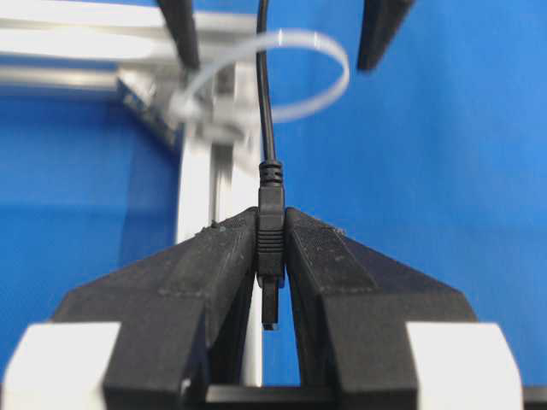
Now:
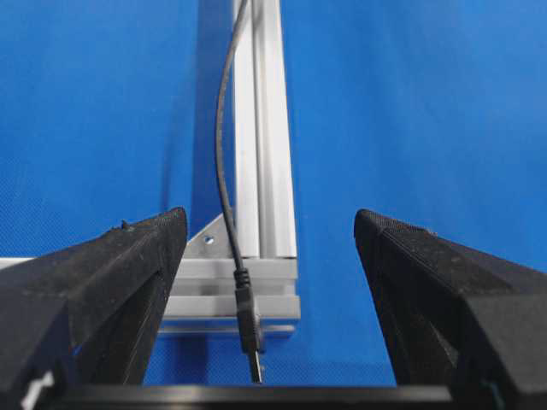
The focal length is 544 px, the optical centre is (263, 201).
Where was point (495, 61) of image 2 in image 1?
out of view
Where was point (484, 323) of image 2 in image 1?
on the gripper
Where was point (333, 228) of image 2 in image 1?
out of view
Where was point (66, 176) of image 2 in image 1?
out of view
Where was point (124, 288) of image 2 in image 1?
on the gripper
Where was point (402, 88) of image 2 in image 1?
out of view
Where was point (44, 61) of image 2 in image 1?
out of view
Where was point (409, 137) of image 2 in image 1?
out of view
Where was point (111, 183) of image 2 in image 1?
out of view
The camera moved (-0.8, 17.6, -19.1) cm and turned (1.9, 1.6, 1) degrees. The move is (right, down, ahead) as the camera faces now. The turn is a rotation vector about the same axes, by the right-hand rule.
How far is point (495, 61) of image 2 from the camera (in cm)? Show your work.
Match in image 1: out of view, so can't triangulate
Estimated depth ≈ 38.7 cm
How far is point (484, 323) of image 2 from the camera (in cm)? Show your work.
Match in image 1: it moves with the camera, so can't triangulate
Estimated depth ≈ 7.7 cm
